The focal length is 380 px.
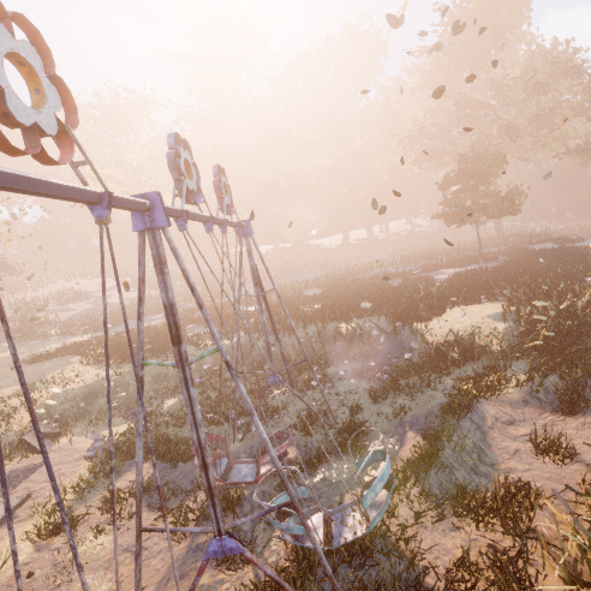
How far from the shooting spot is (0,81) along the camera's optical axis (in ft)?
8.72

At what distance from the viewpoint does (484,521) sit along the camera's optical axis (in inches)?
266

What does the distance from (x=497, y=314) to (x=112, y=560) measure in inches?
577

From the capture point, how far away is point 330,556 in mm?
6874

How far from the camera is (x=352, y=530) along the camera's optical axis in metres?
6.95

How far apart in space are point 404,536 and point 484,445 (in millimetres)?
3379

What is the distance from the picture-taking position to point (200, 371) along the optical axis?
18846 mm

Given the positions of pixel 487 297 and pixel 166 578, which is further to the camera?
pixel 487 297

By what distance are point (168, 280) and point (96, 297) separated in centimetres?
4805

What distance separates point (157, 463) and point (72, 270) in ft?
204

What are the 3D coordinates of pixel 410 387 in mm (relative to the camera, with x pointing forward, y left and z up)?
(11700, -3566, -2809)

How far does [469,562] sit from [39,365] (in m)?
25.8

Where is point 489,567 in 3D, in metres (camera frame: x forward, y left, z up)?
(5.82, -2.98, -4.14)

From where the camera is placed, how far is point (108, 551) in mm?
8439

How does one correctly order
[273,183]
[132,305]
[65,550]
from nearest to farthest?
[65,550]
[132,305]
[273,183]

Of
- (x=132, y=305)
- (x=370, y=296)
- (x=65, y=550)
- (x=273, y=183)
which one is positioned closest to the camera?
(x=65, y=550)

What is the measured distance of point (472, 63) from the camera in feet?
129

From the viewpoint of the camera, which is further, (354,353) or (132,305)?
(132,305)

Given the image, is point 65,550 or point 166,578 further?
point 65,550

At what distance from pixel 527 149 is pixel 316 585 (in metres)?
48.6

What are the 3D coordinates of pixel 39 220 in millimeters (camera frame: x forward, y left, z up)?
(83871, 52610, 15780)

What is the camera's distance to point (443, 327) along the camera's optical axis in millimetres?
15096

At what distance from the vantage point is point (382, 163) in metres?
65.2
